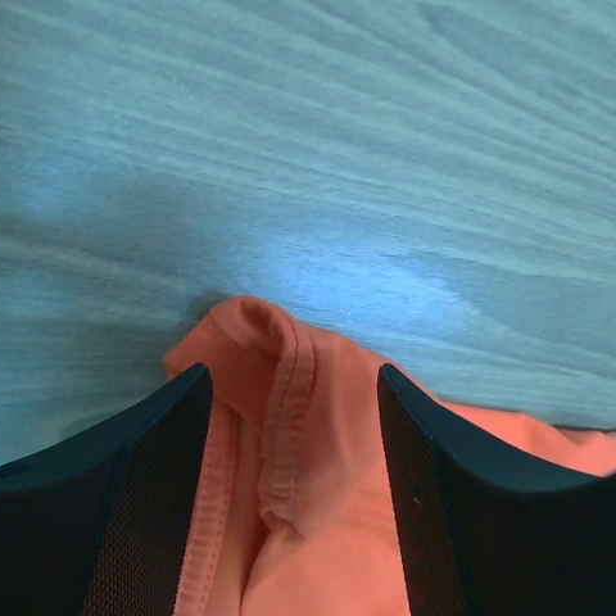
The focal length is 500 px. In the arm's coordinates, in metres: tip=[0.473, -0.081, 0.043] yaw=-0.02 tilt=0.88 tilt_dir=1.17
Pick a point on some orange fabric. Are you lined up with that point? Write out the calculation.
Orange fabric: pixel (293, 535)
Going straight down, the gripper lands at: (287, 366)
Error right in the image ≈ 0.005 m
Error up in the image ≈ -0.061 m
Image right, in the arm's axes = (cos(yaw), sin(yaw)) = (cos(-0.02), sin(-0.02)) = (1.000, -0.020)
Image up, in the arm's axes = (-sin(yaw), cos(yaw)) = (0.020, 1.000)
Move = error right × image right + error up × image up = 0.005 × (1.000, -0.020) + (-0.061) × (0.020, 1.000) = (0.004, -0.061) m
Target = tip + move = (0.473, -0.081) + (0.004, -0.061) = (0.477, -0.142) m
Distance to move = √(0.004² + (-0.061)²) = 0.061 m
Lined up (within 0.02 m)? 0.061 ≥ 0.02, so no
